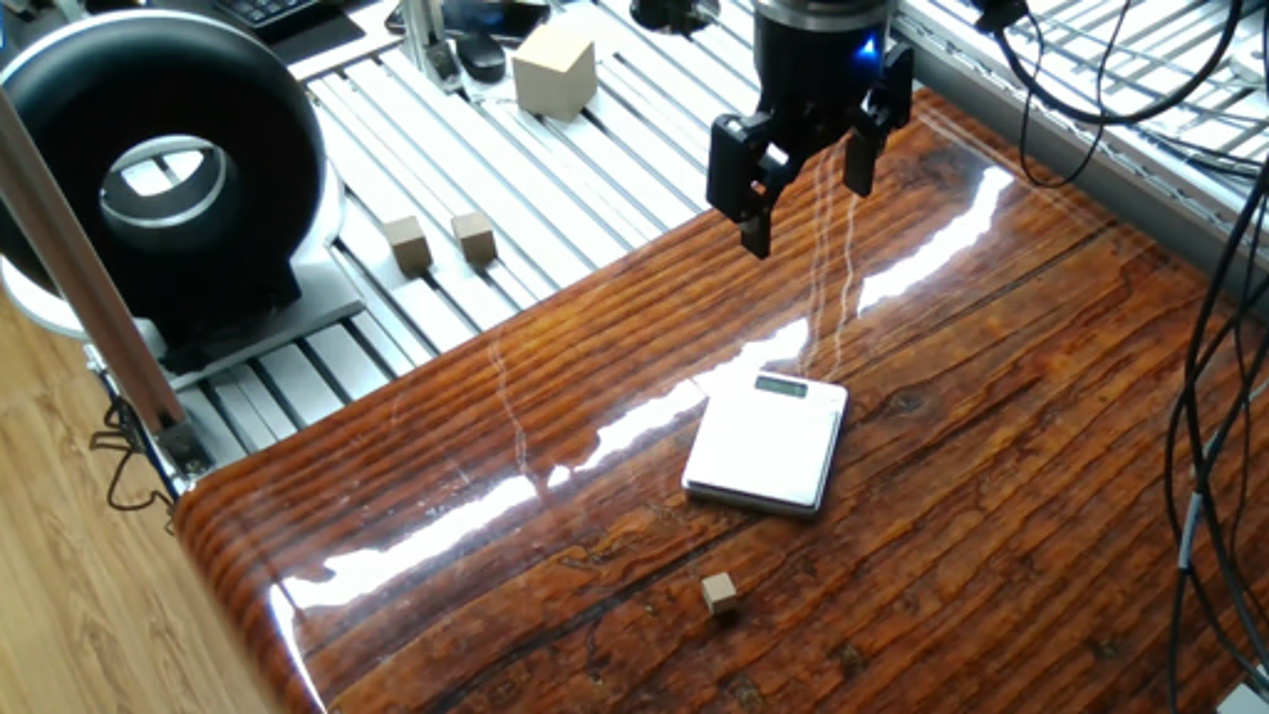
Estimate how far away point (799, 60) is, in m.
0.613
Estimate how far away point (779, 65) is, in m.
0.623
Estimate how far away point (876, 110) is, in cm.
72.9
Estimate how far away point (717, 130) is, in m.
0.643
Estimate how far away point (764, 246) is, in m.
0.712
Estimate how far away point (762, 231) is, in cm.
70.2
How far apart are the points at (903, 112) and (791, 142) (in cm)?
9.6
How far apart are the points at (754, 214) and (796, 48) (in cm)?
11.1
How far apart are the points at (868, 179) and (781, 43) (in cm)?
15.1
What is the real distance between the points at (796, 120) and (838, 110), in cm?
3.4
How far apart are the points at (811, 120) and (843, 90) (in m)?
0.034
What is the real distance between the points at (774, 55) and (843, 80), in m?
0.040
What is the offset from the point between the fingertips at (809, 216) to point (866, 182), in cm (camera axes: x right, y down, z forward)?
3.7, -2.4, 0.5
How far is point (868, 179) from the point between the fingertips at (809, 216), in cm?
4.6
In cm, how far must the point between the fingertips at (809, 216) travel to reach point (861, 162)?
4.8
